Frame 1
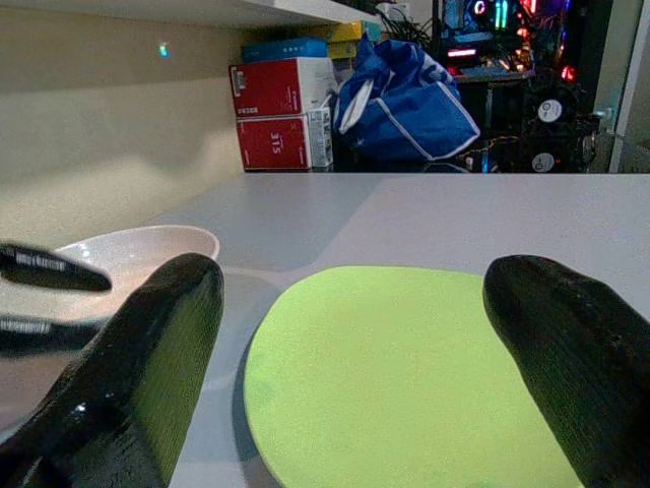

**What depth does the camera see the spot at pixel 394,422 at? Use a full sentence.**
The camera sees the spot at pixel 394,422 at a depth of 8.2 inches.

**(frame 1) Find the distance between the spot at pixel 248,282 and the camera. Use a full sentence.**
The spot at pixel 248,282 is at a depth of 14.8 inches.

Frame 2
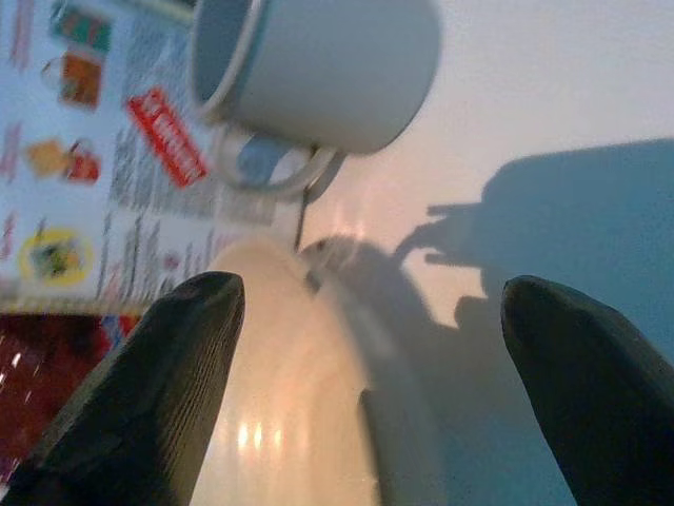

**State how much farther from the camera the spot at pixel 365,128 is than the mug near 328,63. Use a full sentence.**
The distance from the camera to the spot at pixel 365,128 exceeds that to the mug near 328,63 by 1.1 inches.

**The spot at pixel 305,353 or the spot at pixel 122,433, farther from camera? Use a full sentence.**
Between the spot at pixel 122,433 and the spot at pixel 305,353, the one that lies farther from the camera is the spot at pixel 305,353.

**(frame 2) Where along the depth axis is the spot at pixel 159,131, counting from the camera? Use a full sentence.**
The spot at pixel 159,131 appears at a camera distance of 7.0 inches.

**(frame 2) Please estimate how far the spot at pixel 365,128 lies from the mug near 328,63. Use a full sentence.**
The mug near 328,63 lies at a distance from the spot at pixel 365,128 of about 1.4 inches.

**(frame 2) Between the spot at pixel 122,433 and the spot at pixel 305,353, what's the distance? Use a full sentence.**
The straight-line distance between the spot at pixel 122,433 and the spot at pixel 305,353 is 5.0 inches.

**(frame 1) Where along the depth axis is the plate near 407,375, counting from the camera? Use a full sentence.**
The plate near 407,375 has a depth from the camera of 9.5 inches.

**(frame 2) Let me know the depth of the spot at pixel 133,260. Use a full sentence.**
The spot at pixel 133,260 has a depth from the camera of 7.2 inches.

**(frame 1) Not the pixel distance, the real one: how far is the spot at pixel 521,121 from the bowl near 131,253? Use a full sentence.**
The bowl near 131,253 lies at a distance from the spot at pixel 521,121 of about 32.1 inches.

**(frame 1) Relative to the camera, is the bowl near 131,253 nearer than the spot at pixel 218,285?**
No

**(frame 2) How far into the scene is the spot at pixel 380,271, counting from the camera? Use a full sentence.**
The depth of the spot at pixel 380,271 is 7.0 inches.

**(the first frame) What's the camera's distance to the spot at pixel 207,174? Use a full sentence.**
The estimated depth of the spot at pixel 207,174 from the camera is 29.6 inches.

